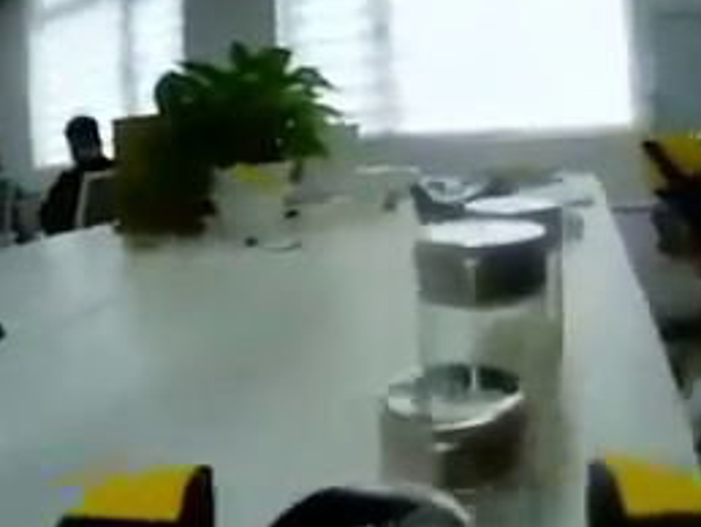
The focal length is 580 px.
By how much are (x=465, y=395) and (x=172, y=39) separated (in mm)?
3444

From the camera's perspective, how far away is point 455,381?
172 millimetres

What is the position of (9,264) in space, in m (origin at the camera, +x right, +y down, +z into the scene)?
(-0.640, 0.015, 0.926)

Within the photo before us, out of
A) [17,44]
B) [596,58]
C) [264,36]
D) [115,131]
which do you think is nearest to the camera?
[115,131]

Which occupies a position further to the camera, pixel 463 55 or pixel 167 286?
pixel 463 55

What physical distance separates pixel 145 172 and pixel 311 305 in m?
0.70

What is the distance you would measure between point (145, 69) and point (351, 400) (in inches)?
134.45

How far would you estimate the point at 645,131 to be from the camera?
2193 mm

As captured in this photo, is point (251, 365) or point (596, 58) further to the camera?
point (596, 58)

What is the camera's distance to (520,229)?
0.23 metres

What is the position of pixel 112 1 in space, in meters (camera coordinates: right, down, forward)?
(-1.634, -1.703, 3.276)

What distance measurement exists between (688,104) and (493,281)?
2.33m

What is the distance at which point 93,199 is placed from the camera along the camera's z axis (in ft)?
7.98

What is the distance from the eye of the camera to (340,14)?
2.65m

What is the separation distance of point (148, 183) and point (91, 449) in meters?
0.91

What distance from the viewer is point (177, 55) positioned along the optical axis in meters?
3.12

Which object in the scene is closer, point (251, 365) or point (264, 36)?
point (251, 365)

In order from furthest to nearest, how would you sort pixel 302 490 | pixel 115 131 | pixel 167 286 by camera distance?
pixel 115 131 → pixel 167 286 → pixel 302 490

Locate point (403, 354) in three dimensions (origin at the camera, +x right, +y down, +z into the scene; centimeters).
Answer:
(4.1, 7.1, 43.9)

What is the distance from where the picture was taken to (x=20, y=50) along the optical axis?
3793mm

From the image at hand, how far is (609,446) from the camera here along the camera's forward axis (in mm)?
268

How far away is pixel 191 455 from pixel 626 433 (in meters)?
0.24

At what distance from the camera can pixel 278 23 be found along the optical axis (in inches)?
110.37
